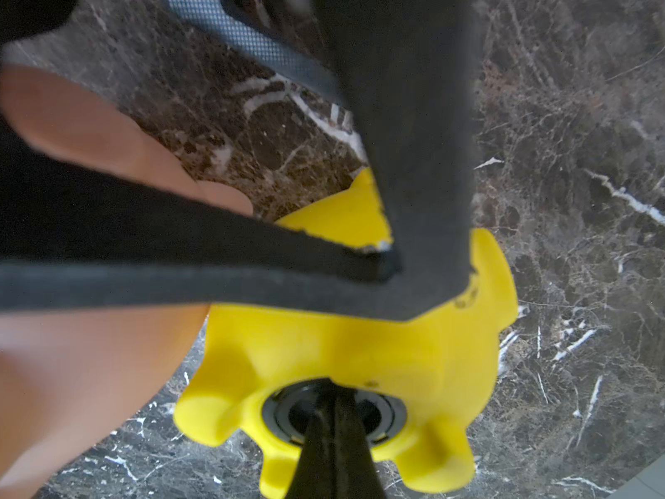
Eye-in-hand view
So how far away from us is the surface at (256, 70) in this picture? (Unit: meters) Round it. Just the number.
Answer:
0.13
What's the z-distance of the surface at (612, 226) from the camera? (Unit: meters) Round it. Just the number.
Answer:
0.19
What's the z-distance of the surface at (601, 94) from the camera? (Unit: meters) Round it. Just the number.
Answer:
0.16
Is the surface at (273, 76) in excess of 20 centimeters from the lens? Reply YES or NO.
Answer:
NO
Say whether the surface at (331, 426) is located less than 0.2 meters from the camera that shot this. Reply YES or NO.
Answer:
YES
